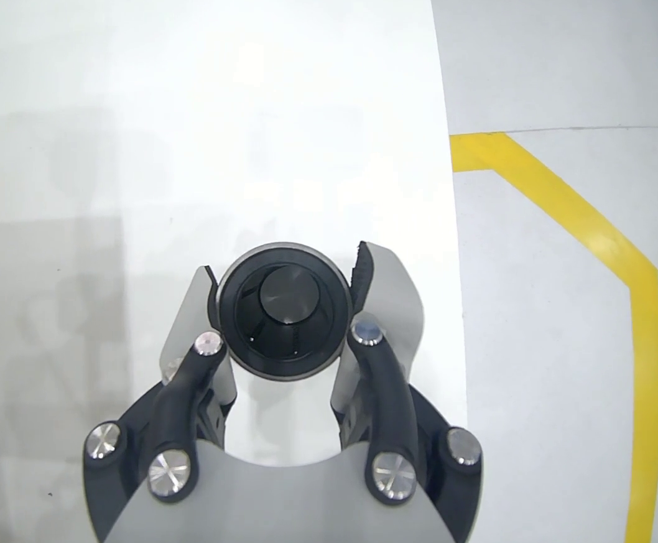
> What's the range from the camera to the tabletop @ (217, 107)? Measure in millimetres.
166
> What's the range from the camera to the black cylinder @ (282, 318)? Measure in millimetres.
102
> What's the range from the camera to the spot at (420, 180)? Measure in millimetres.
174
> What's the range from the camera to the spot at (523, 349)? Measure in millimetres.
797
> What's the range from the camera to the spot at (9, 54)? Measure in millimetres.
154
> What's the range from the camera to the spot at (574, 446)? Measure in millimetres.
805
